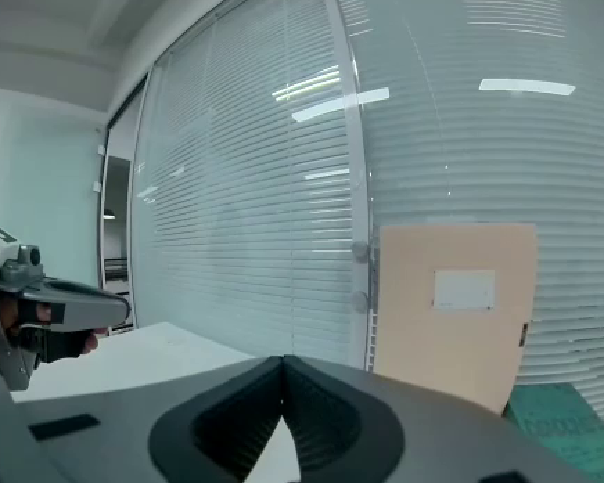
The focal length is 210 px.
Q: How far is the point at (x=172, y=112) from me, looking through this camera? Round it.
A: 76 cm
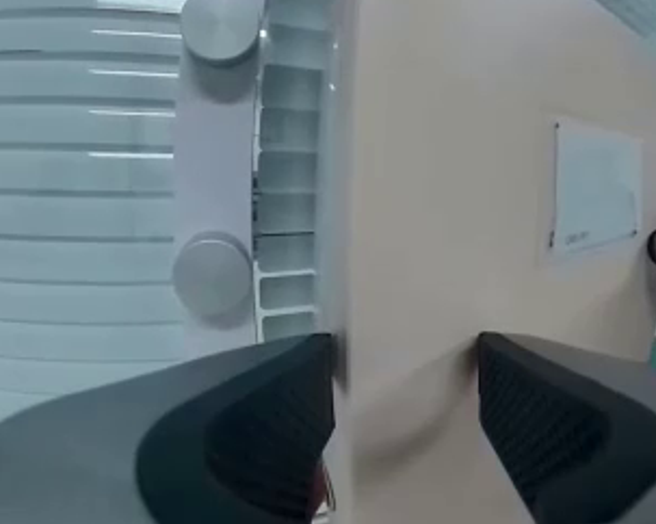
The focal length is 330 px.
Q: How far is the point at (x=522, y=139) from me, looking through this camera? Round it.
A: 9 cm
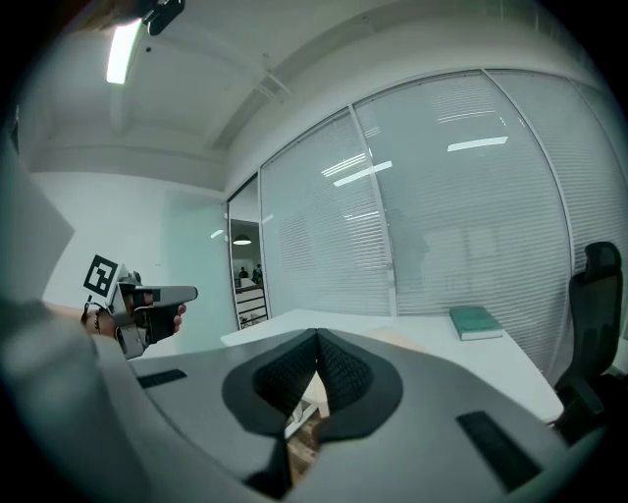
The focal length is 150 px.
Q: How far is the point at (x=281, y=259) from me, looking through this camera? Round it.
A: 126 cm
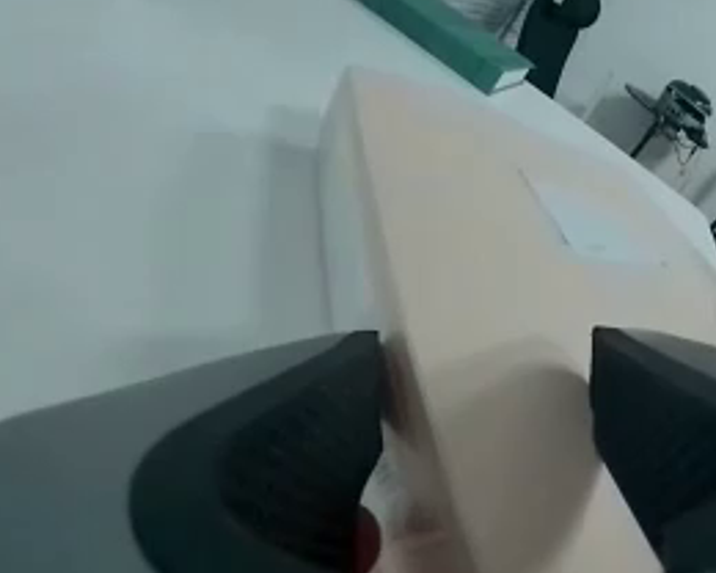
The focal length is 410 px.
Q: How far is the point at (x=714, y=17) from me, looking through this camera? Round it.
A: 181 cm
